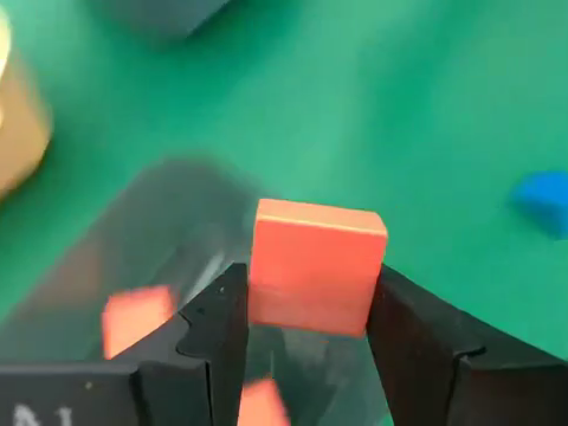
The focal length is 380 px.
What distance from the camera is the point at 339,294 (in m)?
0.092

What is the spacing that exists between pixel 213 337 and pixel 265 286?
2.9 centimetres

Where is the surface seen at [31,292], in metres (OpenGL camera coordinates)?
(-0.152, -0.048, -0.221)

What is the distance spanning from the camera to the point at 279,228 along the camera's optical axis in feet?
0.289

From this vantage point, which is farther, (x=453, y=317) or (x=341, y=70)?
(x=341, y=70)

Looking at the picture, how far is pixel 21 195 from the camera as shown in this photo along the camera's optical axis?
241 millimetres

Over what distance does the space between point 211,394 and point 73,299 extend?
0.657ft

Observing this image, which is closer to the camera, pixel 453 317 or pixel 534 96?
pixel 453 317

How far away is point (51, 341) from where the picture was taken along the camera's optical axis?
0.213 meters

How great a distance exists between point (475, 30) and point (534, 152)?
117 mm

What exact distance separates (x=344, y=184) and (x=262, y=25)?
0.492 feet

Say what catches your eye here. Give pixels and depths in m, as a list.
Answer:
- red block [315,265]: 0.090 m

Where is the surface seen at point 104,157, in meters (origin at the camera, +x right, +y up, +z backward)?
(-0.123, 0.038, -0.257)

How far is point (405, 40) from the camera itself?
0.321 meters

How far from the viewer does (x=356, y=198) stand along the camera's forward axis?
0.883 feet

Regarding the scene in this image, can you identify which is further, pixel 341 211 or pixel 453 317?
pixel 341 211

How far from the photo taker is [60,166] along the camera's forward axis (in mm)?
251

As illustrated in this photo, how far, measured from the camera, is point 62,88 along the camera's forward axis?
271 millimetres
